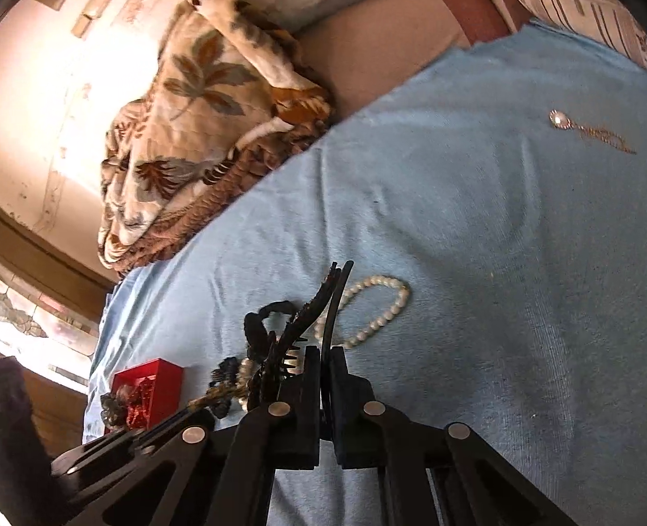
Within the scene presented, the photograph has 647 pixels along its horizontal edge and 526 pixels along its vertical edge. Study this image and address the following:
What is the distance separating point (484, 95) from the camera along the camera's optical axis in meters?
0.209

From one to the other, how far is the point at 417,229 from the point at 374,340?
84 mm

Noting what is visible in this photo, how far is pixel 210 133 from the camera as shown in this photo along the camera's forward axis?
36.4 centimetres

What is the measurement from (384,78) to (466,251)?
1.084 feet

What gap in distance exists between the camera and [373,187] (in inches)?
9.53

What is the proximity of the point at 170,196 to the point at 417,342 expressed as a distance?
458 millimetres

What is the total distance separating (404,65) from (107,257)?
85.7cm

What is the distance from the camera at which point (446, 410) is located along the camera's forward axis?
0.118 metres

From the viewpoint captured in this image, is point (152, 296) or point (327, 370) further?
point (152, 296)

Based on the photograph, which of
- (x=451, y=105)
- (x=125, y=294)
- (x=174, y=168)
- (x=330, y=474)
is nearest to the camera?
(x=330, y=474)

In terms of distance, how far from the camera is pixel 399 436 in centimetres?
6.0

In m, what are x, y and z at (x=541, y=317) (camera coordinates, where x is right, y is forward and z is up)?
(0.114, 0.107, -0.026)

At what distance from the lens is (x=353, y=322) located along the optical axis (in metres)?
0.185

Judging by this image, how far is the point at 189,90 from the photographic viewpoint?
12.24 inches

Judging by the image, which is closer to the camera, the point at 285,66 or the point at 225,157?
the point at 285,66

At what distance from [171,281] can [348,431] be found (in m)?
0.495

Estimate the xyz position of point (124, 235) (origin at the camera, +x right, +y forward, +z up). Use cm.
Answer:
(-44.5, 49.6, 7.0)

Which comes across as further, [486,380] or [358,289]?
[358,289]

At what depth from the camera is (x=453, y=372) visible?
0.414ft

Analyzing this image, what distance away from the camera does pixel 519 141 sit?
16.2 cm

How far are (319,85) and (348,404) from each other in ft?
1.373

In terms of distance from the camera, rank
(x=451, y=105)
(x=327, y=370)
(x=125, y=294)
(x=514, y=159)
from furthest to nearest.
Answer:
(x=125, y=294), (x=451, y=105), (x=514, y=159), (x=327, y=370)

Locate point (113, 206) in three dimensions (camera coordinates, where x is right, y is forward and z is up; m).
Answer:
(-0.520, 0.525, 0.152)
